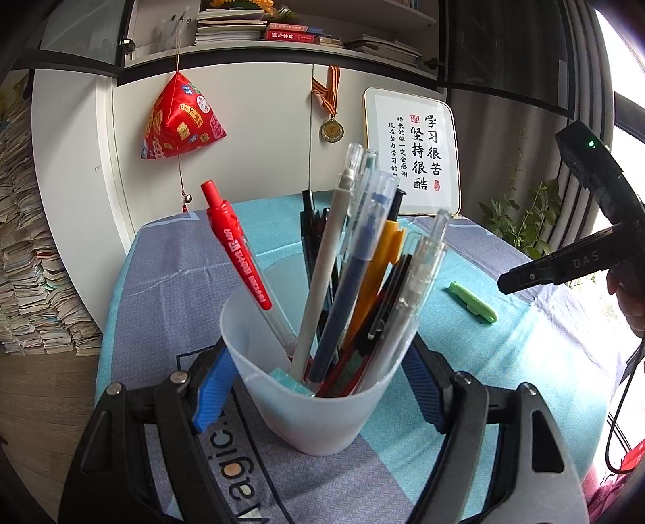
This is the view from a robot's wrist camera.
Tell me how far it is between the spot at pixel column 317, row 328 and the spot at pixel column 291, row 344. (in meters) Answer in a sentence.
Measured point to point, the spot at pixel column 317, row 328 and the spot at pixel column 291, row 344 are 0.014 m apart.
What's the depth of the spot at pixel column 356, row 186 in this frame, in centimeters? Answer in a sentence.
The distance between the lens and the spot at pixel column 356, row 186 is 8.4 cm.
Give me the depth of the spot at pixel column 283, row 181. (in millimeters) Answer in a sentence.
The distance from the camera to the spot at pixel column 283, row 181 is 645 mm.
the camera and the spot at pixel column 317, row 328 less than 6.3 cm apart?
No.
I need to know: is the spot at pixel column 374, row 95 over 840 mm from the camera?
No.
